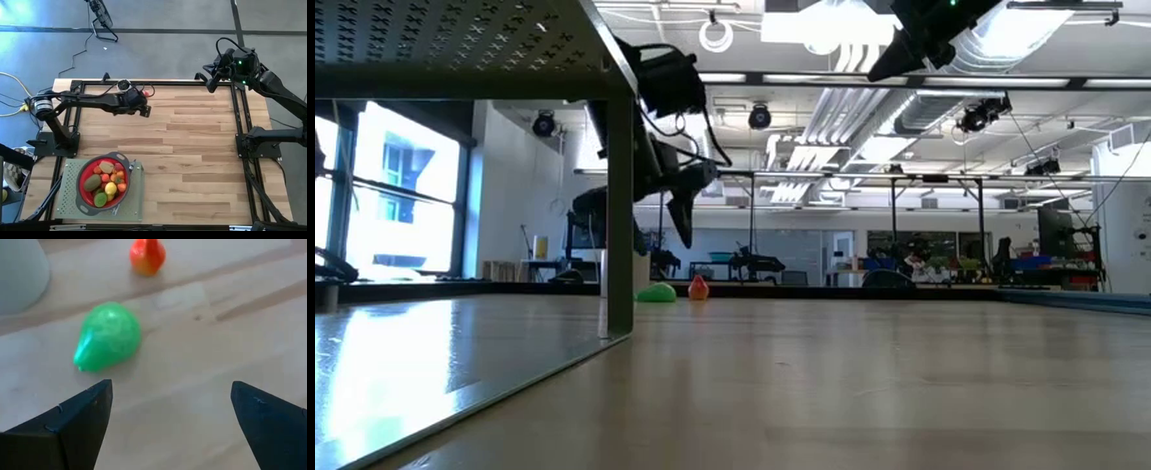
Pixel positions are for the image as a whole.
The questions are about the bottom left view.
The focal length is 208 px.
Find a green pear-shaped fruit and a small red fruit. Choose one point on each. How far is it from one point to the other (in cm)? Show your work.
Green pear-shaped fruit: at (107, 337), depth ≈ 15.9 cm
Small red fruit: at (147, 256), depth ≈ 16.8 cm
Offset across the image ≈ 7.3 cm
Depth offset = 16.8 − 15.9 = 0.9 cm
Total distance = √(offset across the image² + depth offset²) = √(7.3² + 0.9²) = 7.4 cm
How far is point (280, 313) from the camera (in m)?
0.20
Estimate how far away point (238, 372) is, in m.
0.19
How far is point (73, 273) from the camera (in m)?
0.18
